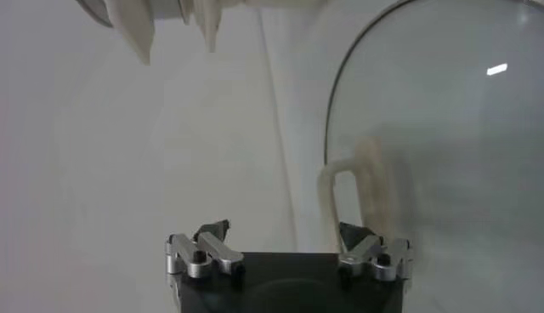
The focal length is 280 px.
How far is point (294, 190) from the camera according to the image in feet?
1.741

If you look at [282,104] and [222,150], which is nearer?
[282,104]

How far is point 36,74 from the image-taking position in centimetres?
48.8

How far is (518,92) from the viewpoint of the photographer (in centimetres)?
13.6

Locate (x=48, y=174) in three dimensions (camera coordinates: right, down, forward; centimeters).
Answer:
(-40.9, 3.1, 50.2)

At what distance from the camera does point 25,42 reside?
481 millimetres

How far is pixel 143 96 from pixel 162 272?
342mm

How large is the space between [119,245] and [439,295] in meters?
0.533

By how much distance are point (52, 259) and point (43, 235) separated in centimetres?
4.8

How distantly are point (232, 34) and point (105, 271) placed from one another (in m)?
0.519

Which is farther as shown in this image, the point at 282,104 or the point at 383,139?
the point at 282,104

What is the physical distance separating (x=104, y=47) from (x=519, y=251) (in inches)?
24.48

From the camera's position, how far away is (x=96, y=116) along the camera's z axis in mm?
511

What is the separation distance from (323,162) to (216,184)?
0.261 m

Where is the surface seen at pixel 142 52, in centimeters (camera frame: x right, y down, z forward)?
(-10.9, -8.7, 23.0)

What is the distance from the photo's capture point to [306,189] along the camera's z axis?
18.17 inches

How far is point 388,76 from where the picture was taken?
0.725 ft

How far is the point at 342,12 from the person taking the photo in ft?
0.867

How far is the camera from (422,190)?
0.681ft

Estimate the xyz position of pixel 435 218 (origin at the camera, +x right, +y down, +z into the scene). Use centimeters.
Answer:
(11.7, 4.3, 20.0)

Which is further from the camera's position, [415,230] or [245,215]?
[245,215]
